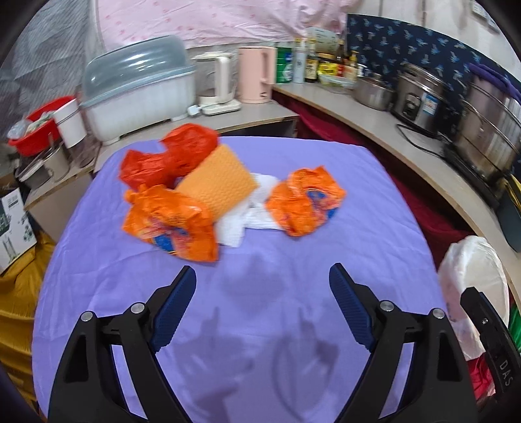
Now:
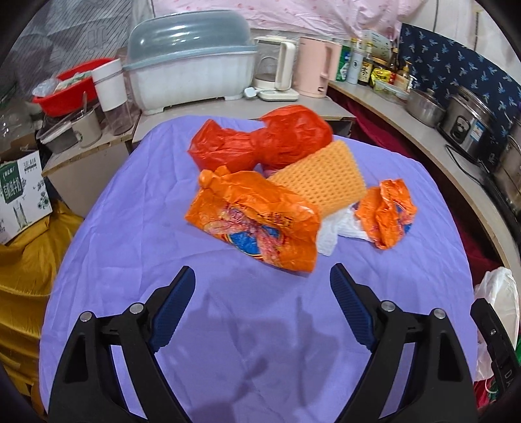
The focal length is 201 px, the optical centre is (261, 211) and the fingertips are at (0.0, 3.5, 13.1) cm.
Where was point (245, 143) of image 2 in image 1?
[158, 162]
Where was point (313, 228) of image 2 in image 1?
[205, 223]
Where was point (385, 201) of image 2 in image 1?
[291, 190]
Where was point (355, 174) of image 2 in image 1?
[239, 171]
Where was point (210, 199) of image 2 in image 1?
[138, 212]
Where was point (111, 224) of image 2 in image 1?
[76, 241]
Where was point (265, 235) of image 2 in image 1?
[178, 235]
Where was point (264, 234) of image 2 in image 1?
[177, 234]
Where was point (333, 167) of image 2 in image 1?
[219, 169]
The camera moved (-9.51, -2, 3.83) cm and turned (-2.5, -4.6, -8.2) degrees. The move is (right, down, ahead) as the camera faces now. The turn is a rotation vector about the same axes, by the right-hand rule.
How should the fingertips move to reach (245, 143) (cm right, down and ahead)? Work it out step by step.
In image 1: (158, 162)
Lens distortion: too large to triangulate
Estimated depth ≈ 21.7 cm
Right of the camera ≈ -1.8 cm
Down from the camera ≈ -7.7 cm
Offset = (right, down, depth) - fingertips = (-1.8, -7.7, 21.7) - (0.0, 3.5, 13.1) = (-1.8, -11.2, 8.6) cm
Would closing now pinch that exact spot? no
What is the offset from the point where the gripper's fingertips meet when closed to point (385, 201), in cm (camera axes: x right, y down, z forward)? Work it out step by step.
In image 1: (291, 190)
Lens distortion: too large to triangulate
Estimated depth ≈ 23.0 cm
Right of the camera ≈ 16.5 cm
Down from the camera ≈ -1.3 cm
Offset = (right, down, depth) - fingertips = (16.5, -1.3, 23.0) - (0.0, 3.5, 13.1) = (16.5, -4.8, 9.9) cm
Would closing now pinch that exact spot? no
